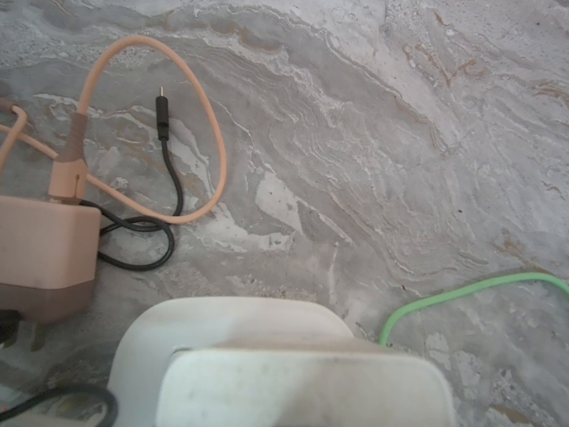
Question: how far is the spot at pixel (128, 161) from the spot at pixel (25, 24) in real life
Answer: Roughly 118 millimetres.

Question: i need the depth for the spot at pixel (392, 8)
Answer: Roughly 201 millimetres.

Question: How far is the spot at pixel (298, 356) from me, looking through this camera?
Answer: Roughly 54 millimetres.

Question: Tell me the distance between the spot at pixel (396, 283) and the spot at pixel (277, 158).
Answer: Roughly 94 millimetres.

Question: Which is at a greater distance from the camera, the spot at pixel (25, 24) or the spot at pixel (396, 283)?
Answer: The spot at pixel (25, 24).

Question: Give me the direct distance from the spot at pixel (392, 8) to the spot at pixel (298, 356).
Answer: Roughly 234 millimetres.

